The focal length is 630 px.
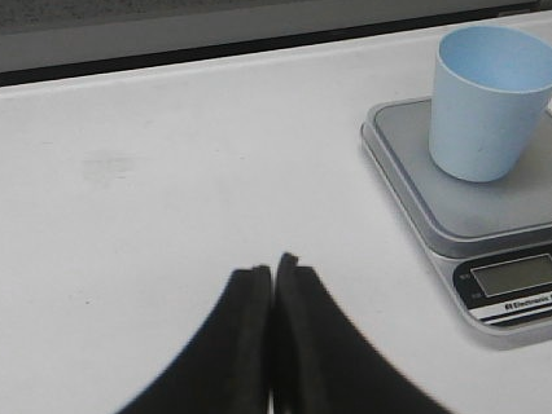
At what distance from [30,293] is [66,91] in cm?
22.1

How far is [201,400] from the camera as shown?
75mm

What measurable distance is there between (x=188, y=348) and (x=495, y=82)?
0.39 m

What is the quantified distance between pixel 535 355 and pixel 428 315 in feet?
0.21

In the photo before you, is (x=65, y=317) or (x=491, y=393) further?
(x=65, y=317)

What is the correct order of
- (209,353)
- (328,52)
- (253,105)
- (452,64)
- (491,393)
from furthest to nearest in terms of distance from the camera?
(328,52) > (253,105) > (452,64) > (491,393) > (209,353)

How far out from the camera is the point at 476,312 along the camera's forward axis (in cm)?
37.7

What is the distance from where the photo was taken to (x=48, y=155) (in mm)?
494

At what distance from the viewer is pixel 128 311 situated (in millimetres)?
394

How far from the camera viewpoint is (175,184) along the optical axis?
1.558 ft

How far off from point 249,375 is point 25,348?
330 millimetres

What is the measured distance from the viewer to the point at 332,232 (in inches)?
17.46

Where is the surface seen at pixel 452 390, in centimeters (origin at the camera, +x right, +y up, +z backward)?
(9.8, -10.1, -36.2)

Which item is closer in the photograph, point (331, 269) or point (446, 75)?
point (446, 75)

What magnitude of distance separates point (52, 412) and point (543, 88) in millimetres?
325

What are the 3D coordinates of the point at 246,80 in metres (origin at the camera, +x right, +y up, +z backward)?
(-0.027, 0.115, -0.573)

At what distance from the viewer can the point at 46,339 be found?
37.9 cm

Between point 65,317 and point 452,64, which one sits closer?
point 65,317

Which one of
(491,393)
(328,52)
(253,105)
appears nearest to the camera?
(491,393)

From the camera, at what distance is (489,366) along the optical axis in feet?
1.22

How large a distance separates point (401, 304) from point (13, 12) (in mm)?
381

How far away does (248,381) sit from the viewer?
8.1 cm

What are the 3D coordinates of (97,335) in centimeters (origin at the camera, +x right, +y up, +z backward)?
(-10.5, -7.5, -38.1)
